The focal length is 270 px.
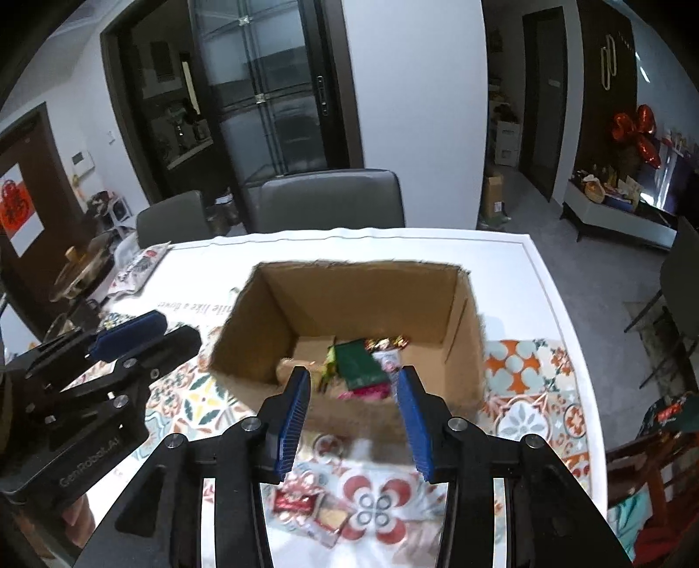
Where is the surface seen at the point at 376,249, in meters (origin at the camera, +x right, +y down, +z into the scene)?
(0.047, -0.105, 0.544)

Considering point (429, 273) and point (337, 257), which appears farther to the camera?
point (337, 257)

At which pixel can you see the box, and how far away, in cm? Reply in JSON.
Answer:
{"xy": [463, 323], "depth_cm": 25.4}

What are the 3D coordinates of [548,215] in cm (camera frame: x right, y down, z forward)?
(173.9, -76.4, 185.7)

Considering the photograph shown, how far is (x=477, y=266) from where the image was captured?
0.475 meters

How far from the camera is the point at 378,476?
0.262 meters

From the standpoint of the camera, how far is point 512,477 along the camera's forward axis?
2.39 inches

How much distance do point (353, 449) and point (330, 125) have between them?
1.353m

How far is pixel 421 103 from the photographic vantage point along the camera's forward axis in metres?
0.925

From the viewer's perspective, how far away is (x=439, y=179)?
3.904 ft

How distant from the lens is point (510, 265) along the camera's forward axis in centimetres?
46.7

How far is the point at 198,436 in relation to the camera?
0.308 metres

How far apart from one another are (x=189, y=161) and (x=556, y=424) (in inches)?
102.37

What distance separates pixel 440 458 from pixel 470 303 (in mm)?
183

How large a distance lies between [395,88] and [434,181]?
1.658 ft

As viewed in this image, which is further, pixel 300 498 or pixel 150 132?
pixel 150 132

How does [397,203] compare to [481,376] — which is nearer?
[481,376]

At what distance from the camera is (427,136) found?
104.1 cm
